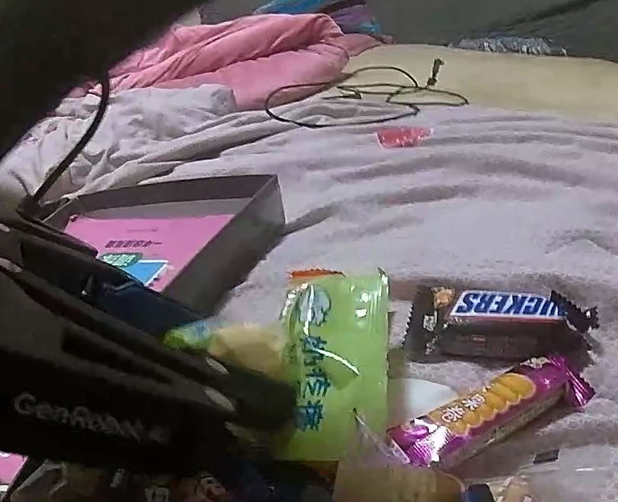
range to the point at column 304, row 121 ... 0.612 metres.
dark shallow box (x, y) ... column 250, row 218
